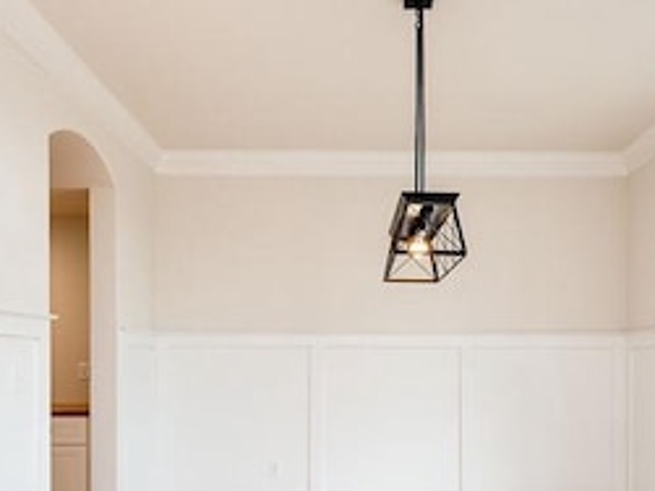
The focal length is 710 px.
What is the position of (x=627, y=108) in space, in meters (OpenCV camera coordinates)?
(1.78, -0.78, 4.28)

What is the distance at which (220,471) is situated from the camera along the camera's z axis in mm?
4898

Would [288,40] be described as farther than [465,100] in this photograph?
No

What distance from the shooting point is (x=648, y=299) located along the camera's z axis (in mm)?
4715

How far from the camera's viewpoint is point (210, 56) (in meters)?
3.65

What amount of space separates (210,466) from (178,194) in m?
1.96

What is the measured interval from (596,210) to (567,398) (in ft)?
4.55

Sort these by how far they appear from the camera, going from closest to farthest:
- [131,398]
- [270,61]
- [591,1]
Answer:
[591,1]
[270,61]
[131,398]

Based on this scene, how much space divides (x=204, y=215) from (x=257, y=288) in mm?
643

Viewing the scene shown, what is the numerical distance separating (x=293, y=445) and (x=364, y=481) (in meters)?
0.57

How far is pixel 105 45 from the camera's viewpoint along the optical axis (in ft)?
11.7

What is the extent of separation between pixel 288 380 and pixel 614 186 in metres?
2.76

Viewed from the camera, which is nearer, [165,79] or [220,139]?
[165,79]

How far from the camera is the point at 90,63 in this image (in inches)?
149

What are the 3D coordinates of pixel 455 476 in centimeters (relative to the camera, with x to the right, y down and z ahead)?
(93, 167, 483)

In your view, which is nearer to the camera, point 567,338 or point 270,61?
point 270,61

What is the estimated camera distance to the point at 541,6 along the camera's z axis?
3112 millimetres

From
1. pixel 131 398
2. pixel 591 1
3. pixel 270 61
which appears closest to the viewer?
pixel 591 1

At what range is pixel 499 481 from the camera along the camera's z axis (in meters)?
4.82

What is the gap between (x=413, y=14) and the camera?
3174 mm

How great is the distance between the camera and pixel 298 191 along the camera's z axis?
5.24 meters

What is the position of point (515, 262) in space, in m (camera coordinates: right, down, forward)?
(1.38, 0.15, 5.14)

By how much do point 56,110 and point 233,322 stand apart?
6.61 feet
